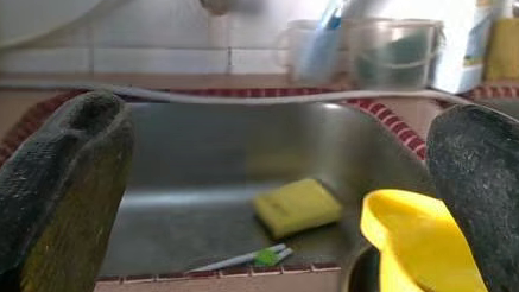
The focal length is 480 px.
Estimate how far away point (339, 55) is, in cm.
64.6
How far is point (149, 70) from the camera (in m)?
0.666
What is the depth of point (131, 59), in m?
0.657
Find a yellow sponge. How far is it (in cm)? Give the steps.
Location: (299, 205)
Edge pixels: (260, 218), (333, 196)
Apparent span = sqrt((333 - 260)^2 + (218 - 196)^2) = 76 px
True span: about 10.0 cm
Depth = focal length * true span / apparent span = 480 * 10.0 / 76 = 63.2 cm
